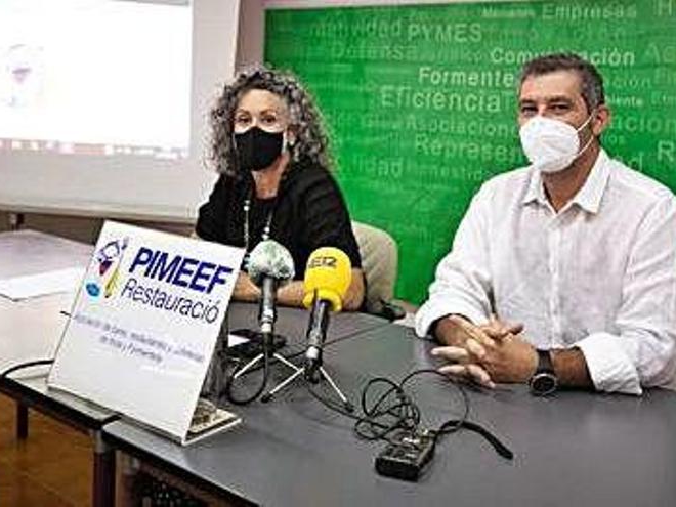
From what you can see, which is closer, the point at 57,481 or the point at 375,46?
the point at 57,481

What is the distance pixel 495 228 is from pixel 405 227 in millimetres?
1087

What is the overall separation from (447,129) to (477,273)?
1.07m

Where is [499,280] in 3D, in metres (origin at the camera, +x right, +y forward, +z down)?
(0.38, 1.97, 0.06)

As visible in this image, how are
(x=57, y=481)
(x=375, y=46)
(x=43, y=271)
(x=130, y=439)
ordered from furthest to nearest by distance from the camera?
(x=375, y=46) → (x=57, y=481) → (x=43, y=271) → (x=130, y=439)

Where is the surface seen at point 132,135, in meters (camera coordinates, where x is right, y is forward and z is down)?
(-0.84, 3.44, -0.48)

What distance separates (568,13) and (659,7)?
0.28 metres

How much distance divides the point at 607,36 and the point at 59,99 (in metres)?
2.13

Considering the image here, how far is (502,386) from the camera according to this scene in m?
1.48

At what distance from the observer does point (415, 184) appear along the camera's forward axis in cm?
302

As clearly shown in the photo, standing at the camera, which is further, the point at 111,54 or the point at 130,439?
the point at 111,54

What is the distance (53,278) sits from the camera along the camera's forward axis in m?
2.15

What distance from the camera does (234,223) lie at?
2.44 meters

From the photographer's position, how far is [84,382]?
137 cm

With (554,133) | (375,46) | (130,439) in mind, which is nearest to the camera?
(130,439)

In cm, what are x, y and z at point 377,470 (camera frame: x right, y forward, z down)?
(5, 113, 29)

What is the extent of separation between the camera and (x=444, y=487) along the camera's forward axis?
1.09m

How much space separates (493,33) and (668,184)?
0.77 m

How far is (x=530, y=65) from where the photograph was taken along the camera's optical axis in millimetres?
1992

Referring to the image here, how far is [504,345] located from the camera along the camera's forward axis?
4.93 ft

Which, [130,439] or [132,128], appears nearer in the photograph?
[130,439]

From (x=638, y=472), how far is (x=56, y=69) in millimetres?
2920

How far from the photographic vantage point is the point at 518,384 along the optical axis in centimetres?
149
